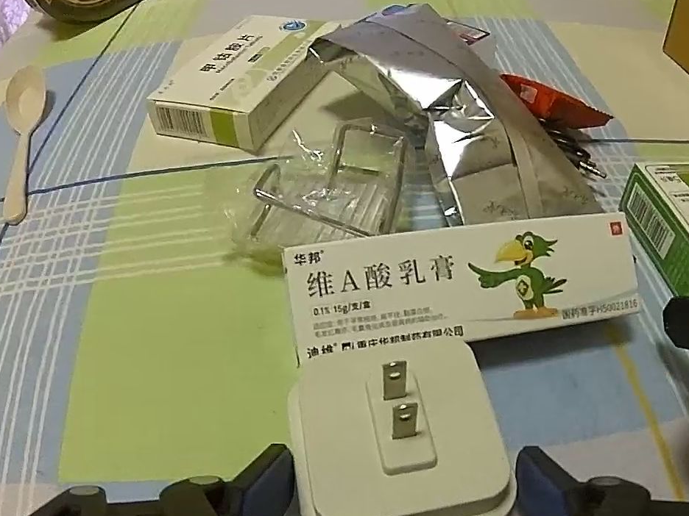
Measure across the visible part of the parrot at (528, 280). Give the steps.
True size ≈ 3.0 cm
Edges: (506, 242), (550, 317)
Size in the image = sqrt((550 - 506)^2 + (317 - 242)^2) = 87 px
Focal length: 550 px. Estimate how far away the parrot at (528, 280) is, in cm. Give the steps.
Distance from the camera = focal length * true size / size in the image = 550 * 3.0 / 87 = 19.0 cm
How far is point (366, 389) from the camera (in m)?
0.15
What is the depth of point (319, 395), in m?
0.15
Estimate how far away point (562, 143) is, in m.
0.27
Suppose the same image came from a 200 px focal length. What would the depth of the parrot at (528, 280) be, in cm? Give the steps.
Distance from the camera = focal length * true size / size in the image = 200 * 3.0 / 87 = 6.9 cm
